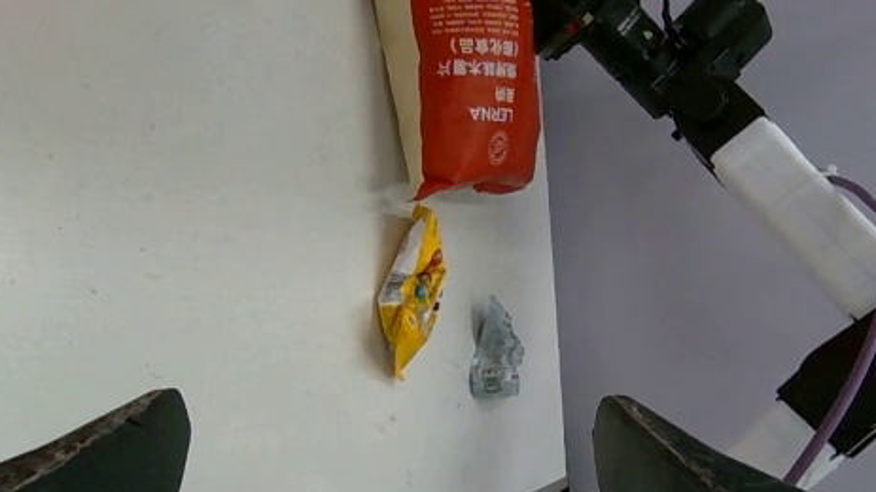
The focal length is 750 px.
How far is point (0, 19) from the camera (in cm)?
34.0
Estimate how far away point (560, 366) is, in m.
0.91
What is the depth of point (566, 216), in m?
0.91
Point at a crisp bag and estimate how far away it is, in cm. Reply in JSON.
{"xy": [455, 16], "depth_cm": 55.0}
